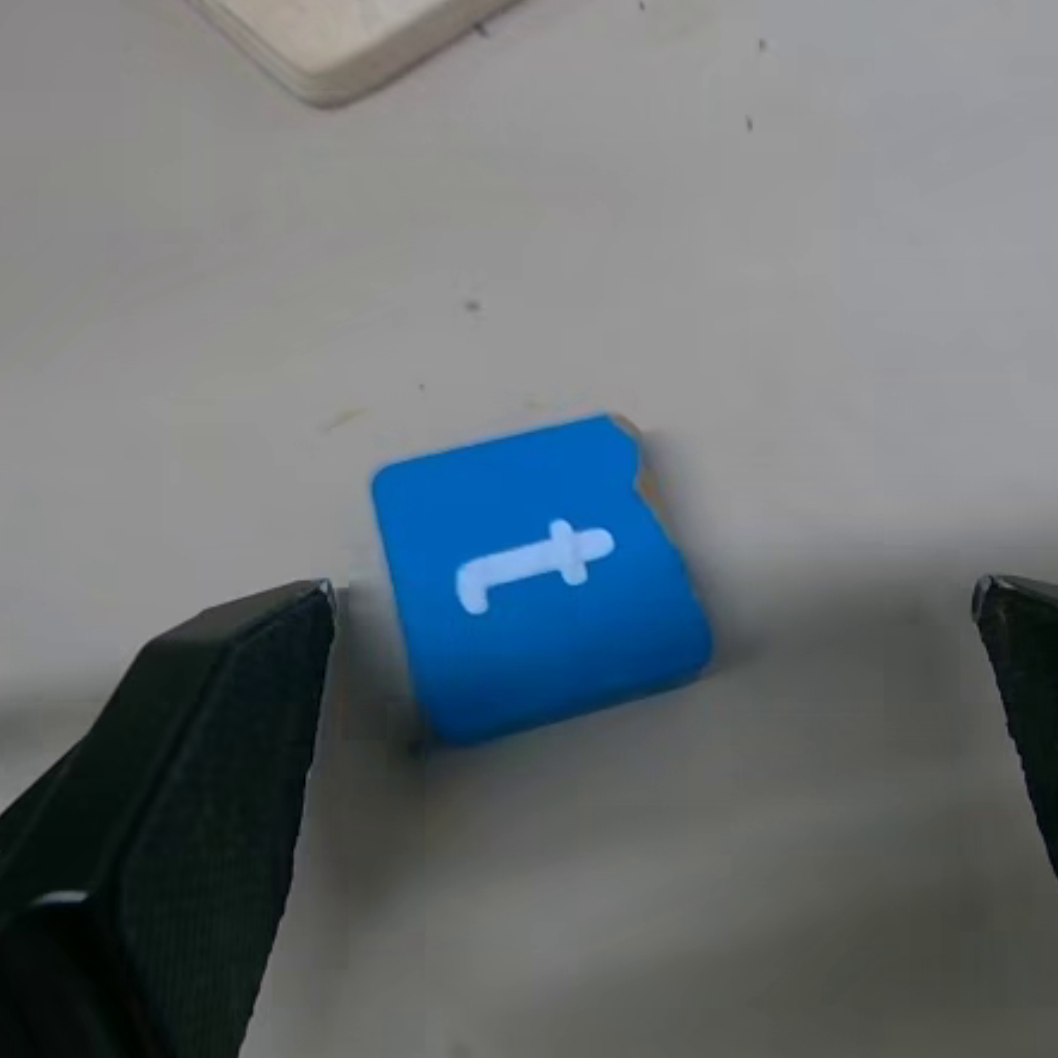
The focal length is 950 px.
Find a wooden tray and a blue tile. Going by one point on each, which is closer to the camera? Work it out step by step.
Wooden tray: at (366, 1), depth ≈ 13.3 cm
Blue tile: at (543, 576), depth ≈ 9.6 cm
Depths: 9.6 < 13.3
Closer: blue tile
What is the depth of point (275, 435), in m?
0.109
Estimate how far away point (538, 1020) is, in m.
0.084
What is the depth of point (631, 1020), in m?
0.084
